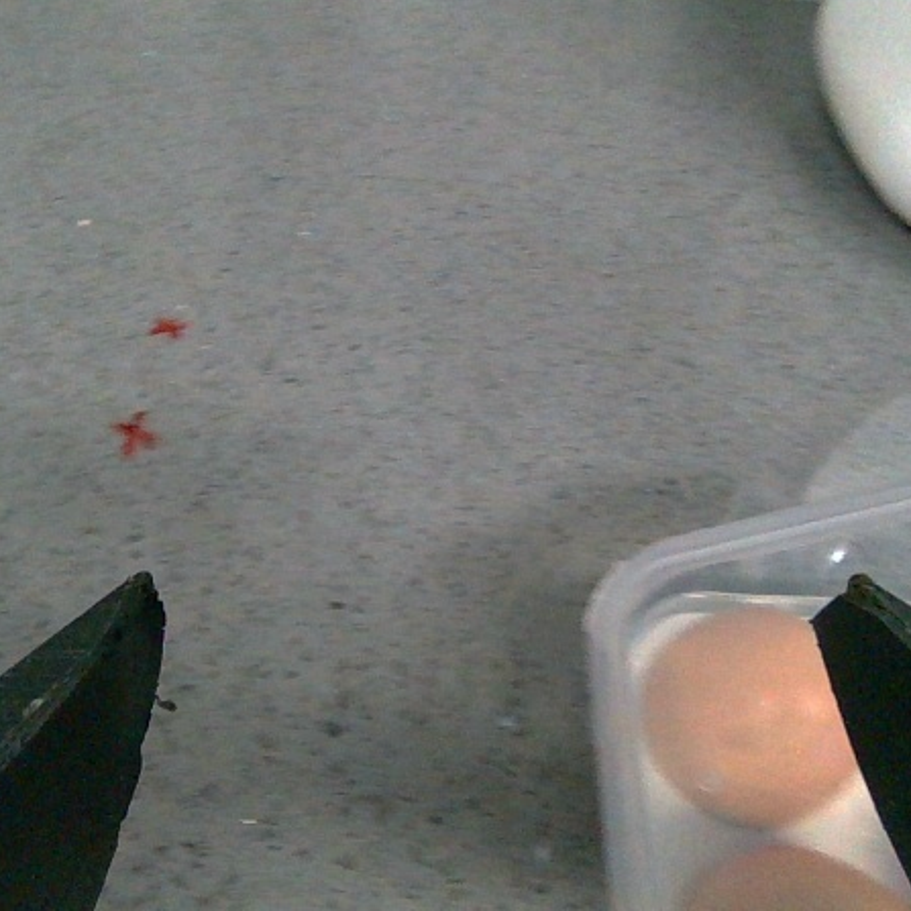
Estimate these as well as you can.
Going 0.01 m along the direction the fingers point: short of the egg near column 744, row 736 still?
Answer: Yes
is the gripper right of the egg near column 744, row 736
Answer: No
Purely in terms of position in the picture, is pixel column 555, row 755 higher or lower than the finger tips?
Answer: Lower
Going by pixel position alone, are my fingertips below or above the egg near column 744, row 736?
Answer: Above
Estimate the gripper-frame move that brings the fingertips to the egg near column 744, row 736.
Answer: 0.050 m right / 0.052 m down / 0.023 m forward
